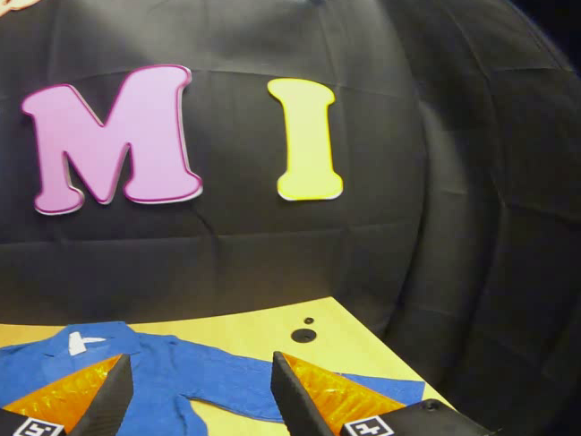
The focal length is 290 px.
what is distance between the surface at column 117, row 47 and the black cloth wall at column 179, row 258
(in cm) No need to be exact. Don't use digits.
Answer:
Fifty-five centimetres.
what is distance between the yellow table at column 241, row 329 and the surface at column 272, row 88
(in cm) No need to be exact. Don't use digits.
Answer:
Sixty centimetres.
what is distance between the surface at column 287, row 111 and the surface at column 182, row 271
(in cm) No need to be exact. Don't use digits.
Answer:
Forty-six centimetres.
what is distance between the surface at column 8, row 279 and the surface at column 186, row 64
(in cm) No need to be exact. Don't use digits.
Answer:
Seventy centimetres.
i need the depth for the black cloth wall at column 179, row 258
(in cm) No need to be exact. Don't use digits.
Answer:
Fifty-seven centimetres.
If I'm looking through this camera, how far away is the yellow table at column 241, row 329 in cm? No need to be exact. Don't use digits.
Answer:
Sixty centimetres.
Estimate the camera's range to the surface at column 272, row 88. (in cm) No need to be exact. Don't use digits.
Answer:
Fifty-seven centimetres.
